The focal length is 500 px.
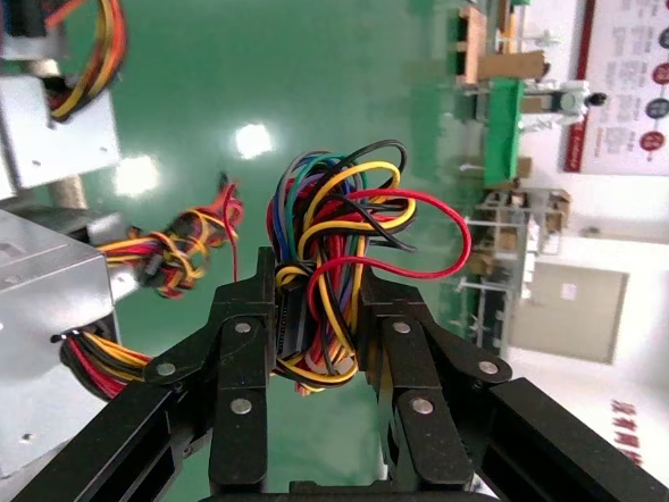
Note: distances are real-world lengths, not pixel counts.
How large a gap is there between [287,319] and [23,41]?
0.241 m

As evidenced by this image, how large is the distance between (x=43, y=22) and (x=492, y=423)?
287 millimetres

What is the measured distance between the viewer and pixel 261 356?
100mm

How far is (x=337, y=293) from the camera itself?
0.139 metres

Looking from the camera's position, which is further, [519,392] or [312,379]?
[312,379]

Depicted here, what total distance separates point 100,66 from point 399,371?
276 millimetres

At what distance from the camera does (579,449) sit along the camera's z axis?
0.083 m

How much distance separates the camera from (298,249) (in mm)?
144

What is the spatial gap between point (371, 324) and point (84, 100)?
0.831 feet

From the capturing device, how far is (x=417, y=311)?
0.123m

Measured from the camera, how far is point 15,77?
26.0 cm

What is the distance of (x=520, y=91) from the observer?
5.529 metres

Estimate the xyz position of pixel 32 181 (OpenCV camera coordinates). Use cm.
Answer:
(-17.8, -4.1, 27.4)

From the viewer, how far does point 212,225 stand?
1.233 ft

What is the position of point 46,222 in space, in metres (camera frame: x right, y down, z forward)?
(-0.197, -0.020, 0.318)

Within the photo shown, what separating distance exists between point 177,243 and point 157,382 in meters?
0.261

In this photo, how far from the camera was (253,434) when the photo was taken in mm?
80

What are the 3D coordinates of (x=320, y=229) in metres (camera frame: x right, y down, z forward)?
(-0.004, -0.006, 0.139)
